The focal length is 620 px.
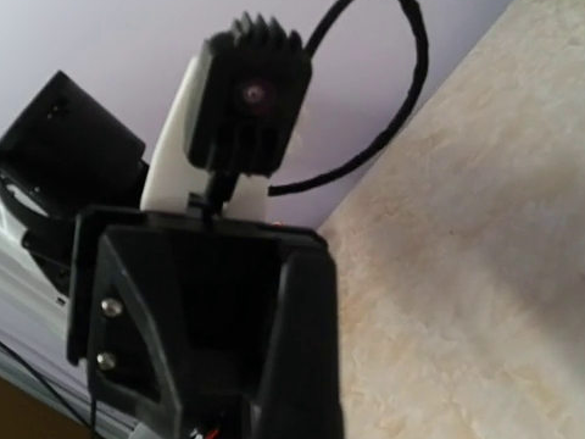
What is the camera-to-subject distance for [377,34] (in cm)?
73.2

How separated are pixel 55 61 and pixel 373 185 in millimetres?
402

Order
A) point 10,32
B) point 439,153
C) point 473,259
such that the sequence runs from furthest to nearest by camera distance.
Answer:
point 10,32 → point 439,153 → point 473,259

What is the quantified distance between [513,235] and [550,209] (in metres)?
0.032

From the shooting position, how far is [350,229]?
674 millimetres

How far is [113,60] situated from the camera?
28.00 inches

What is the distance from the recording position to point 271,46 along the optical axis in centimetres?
19.9

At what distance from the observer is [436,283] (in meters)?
0.466

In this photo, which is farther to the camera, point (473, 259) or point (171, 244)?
point (473, 259)

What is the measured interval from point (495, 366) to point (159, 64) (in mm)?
533

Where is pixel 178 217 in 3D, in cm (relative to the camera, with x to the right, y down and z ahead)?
(-4.5, -0.1, 24.4)

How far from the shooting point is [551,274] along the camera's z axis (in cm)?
36.3

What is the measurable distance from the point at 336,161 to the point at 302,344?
2.248 ft

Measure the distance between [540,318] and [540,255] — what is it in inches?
2.04

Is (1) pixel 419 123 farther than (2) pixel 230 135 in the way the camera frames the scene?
Yes

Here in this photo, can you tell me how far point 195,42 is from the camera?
715mm

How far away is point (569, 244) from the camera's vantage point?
36.5 cm

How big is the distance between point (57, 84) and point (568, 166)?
333 mm

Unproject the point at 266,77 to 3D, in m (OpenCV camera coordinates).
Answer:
(-0.009, -0.047, 0.205)

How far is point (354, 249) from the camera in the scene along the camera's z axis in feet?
2.080

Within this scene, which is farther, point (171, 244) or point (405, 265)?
point (405, 265)

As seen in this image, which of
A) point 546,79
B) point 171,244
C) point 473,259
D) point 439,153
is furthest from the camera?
point 439,153

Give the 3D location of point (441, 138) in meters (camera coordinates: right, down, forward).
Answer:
(0.151, -0.083, 0.620)
